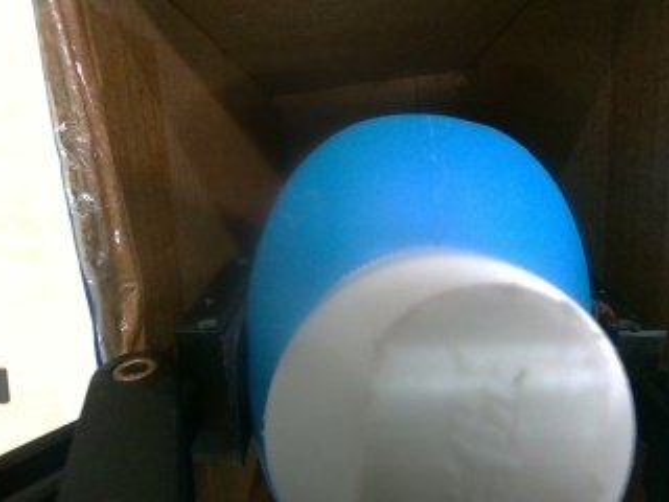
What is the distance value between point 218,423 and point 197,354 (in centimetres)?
1.2

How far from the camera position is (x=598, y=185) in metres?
0.08

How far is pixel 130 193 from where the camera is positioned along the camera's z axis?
0.260ft

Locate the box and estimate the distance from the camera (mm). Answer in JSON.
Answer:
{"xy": [136, 166], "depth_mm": 82}

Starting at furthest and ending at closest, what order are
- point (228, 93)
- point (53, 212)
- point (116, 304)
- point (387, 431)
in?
point (53, 212) → point (228, 93) → point (116, 304) → point (387, 431)

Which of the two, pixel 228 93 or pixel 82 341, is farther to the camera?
pixel 82 341

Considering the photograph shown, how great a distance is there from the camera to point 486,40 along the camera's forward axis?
0.16 meters

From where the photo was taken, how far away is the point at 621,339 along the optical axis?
69mm

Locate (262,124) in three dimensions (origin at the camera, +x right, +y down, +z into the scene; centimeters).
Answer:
(-2.8, -5.0, 18.1)

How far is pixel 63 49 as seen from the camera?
2.62 inches

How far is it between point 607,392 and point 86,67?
0.284 feet

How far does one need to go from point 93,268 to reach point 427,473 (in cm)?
6.0

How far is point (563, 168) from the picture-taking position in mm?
97

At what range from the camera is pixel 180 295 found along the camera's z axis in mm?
84

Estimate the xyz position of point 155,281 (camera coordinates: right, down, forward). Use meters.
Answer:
(-0.029, 0.005, 0.074)

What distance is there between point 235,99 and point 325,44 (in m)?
0.04

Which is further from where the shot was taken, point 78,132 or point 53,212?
point 53,212

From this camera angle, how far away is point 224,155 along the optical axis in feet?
0.39
